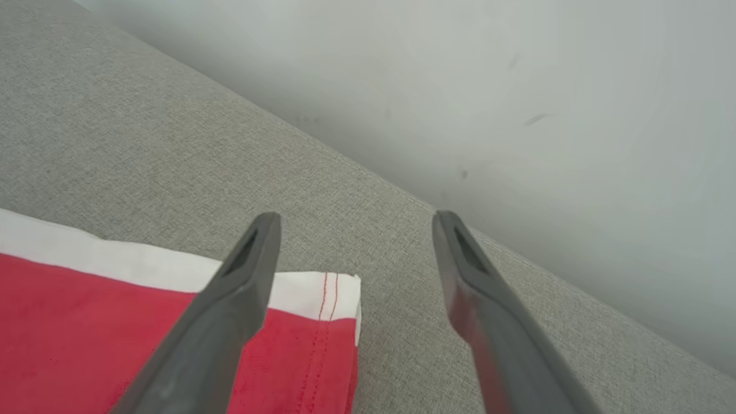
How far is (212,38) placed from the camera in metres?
0.44

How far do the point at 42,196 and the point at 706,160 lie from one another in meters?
0.38

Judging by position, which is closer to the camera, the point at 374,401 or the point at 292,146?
the point at 374,401

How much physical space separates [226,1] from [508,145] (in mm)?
318

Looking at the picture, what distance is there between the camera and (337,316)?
178 mm

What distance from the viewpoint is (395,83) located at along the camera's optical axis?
0.33 meters

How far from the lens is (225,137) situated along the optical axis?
25.0 cm

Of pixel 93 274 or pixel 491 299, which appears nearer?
pixel 491 299

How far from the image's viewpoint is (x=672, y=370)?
0.698ft

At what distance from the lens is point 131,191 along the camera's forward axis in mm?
212

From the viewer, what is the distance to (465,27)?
260mm

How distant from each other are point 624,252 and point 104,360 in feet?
1.15

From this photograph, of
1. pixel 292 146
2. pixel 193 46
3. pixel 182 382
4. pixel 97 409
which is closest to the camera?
pixel 182 382

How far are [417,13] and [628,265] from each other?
10.43 inches

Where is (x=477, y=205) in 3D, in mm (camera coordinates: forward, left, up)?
(377, -106, 2)

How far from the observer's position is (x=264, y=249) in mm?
94

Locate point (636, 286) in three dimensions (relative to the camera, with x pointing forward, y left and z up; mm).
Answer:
(329, -227, -67)

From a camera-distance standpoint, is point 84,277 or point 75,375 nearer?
point 75,375

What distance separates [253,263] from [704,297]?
359 millimetres

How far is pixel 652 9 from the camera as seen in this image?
0.635 feet

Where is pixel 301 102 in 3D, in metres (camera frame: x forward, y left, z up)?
(0.427, 0.075, 0.117)

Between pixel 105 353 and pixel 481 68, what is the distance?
0.892 feet

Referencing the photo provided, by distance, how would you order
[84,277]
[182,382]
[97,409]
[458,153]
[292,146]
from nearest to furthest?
[182,382] < [97,409] < [84,277] < [292,146] < [458,153]
